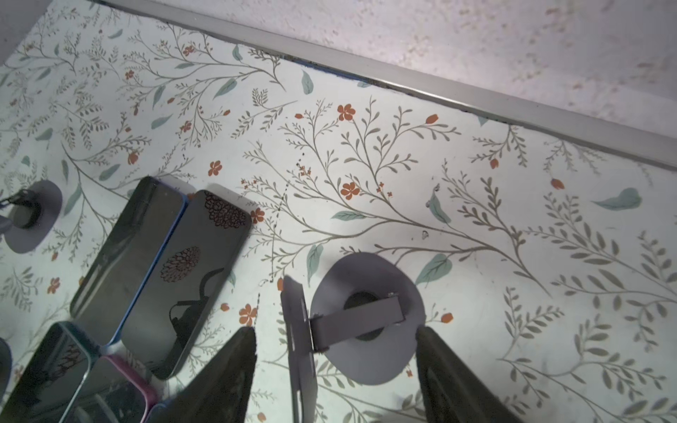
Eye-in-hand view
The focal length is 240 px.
depth of pixel (567, 136) (metres):
0.187
pixel (321, 401)-pixel (178, 345) closer to camera:
pixel (321, 401)
viewer distance to pixel (487, 65) (metres):
0.215
farther from lens, pixel (485, 218) or pixel (242, 60):
pixel (242, 60)
